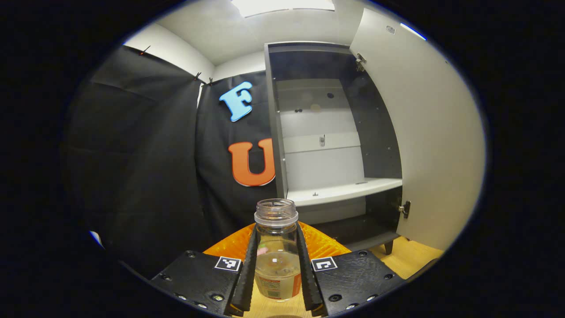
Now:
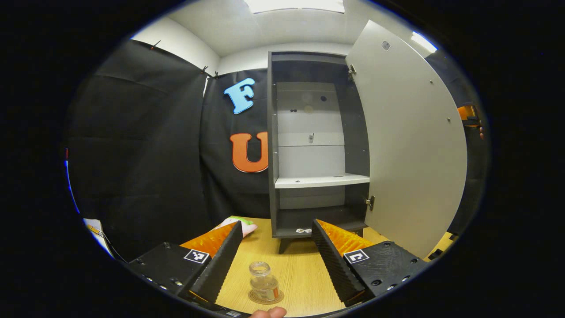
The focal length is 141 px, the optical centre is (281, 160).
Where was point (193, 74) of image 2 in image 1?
[186, 81]
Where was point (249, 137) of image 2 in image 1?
[249, 146]
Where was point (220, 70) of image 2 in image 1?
[215, 77]
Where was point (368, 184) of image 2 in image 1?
[400, 188]
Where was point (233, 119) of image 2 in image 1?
[231, 127]
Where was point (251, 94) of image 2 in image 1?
[249, 99]
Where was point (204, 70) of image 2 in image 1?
[197, 76]
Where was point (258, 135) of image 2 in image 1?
[260, 143]
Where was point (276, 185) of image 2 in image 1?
[289, 200]
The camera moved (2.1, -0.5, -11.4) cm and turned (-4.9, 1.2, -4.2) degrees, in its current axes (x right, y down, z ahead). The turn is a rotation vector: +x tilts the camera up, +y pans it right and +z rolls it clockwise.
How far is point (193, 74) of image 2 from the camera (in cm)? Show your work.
In image 1: (186, 81)
Lens distortion: too large to triangulate
Depth by eye ≈ 76.5 cm
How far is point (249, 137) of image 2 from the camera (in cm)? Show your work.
In image 1: (249, 146)
Lens distortion: small
With the camera's turn undone = (249, 146) rotated by (4.9, -1.2, 4.2) degrees = (247, 131)
Shift in y = 131 - 137 = -6 px, too small to triangulate
Depth by eye ≈ 91.7 cm
